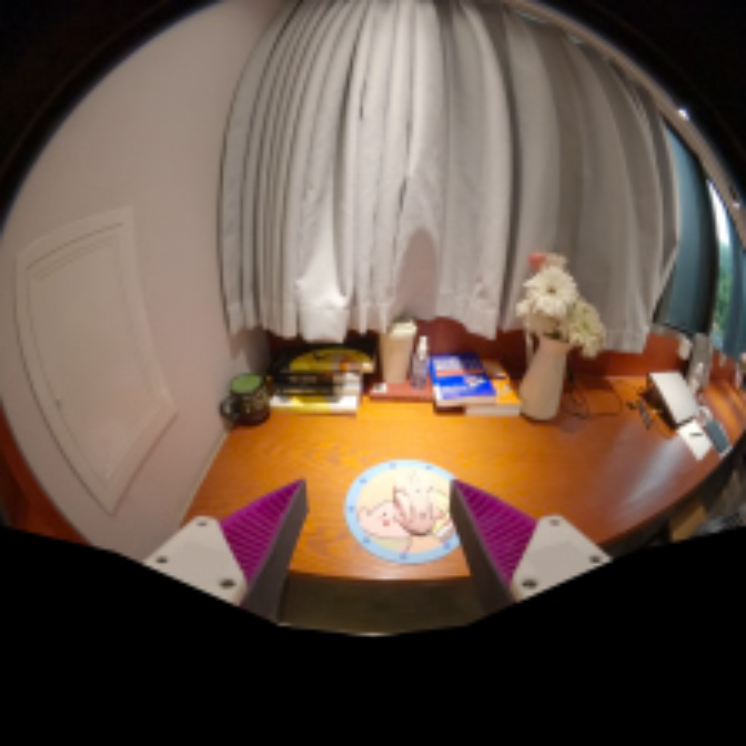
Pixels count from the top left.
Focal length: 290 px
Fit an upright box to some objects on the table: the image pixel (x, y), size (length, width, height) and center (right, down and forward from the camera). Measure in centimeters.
1. round cartoon placemat: [397, 511], [19.9, 18.3, 4.5], [4.8, 21.2, 44.9] cm

